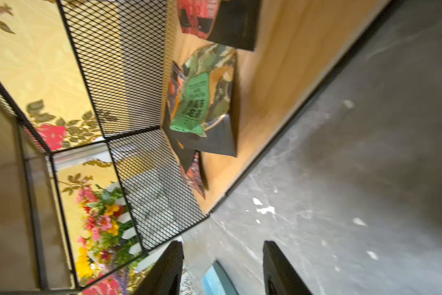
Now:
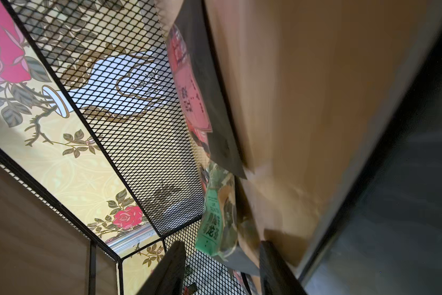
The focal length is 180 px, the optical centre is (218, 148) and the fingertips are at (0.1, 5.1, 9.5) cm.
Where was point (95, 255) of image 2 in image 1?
[24, 137]
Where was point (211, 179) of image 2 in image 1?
[200, 65]
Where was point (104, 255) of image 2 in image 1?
[32, 142]
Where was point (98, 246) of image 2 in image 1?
[25, 126]
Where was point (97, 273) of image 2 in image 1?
[30, 158]
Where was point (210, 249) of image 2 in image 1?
[190, 125]
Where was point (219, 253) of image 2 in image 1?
[199, 127]
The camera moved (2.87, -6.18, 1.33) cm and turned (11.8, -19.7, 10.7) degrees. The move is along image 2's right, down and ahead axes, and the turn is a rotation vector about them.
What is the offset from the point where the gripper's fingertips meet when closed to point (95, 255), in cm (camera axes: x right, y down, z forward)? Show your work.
Same point in image 1: (24, 137)
Lens distortion: small, but non-square pixels can throw off triangulation
Estimated depth ~ 21.1 cm
Right of the camera ~ -14.5 cm
Down from the camera ~ 11.8 cm
From the fingertips = (right, down, depth) - fingertips = (-14.5, 11.8, 21.1) - (0.1, 5.1, 9.5) = (-14.6, 6.7, 11.6) cm
Between the fingers? no
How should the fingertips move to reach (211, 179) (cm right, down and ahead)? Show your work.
Same point in image 1: (200, 65)
Lens distortion: small, but non-square pixels can throw off triangulation
Estimated depth ~ 14.7 cm
Right of the camera = (x - centre x) * depth / focal length = (211 - 218) * 14.7 / 180 = -0.6 cm
Down from the camera = (y - centre y) * depth / focal length = (179 - 148) * 14.7 / 180 = 2.5 cm
From the fingertips = (right, down, depth) - fingertips = (-0.6, 2.5, 14.7) - (0.1, 5.1, 9.5) = (-0.7, -2.6, 5.2) cm
Between the fingers? no
